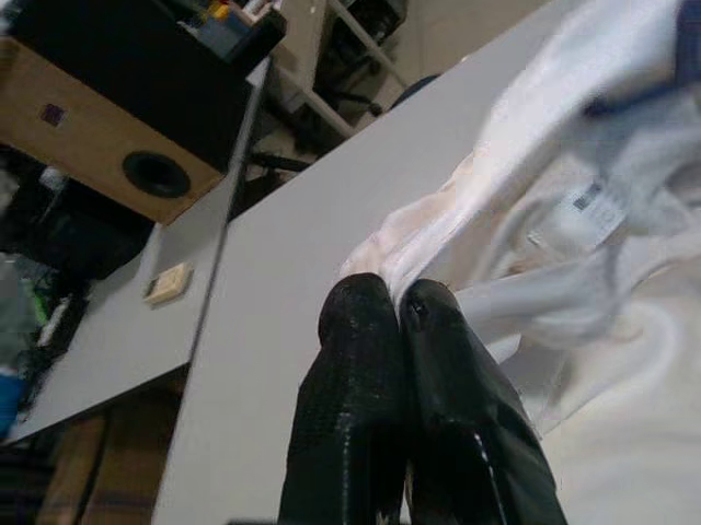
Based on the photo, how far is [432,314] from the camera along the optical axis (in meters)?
0.074

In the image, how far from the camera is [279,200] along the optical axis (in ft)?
1.923

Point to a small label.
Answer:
(581, 201)

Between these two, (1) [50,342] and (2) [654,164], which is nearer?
(2) [654,164]

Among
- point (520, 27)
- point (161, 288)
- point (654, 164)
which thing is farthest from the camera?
point (161, 288)

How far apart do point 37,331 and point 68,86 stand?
0.710 metres

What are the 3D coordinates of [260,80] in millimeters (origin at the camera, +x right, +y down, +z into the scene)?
(-176, -372, 893)

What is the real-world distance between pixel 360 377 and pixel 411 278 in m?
0.035

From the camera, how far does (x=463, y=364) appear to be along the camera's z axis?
6.3cm

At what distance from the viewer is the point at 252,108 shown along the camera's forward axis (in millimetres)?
836

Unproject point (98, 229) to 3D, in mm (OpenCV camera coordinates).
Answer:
(-486, -69, 864)

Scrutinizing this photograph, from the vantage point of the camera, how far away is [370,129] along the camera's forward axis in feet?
1.663

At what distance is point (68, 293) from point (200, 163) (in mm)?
573

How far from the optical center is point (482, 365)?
0.064 m

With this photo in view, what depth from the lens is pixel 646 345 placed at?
20.9 cm

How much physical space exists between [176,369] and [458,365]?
0.561 meters

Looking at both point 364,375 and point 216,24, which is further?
point 216,24

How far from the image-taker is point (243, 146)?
777 mm
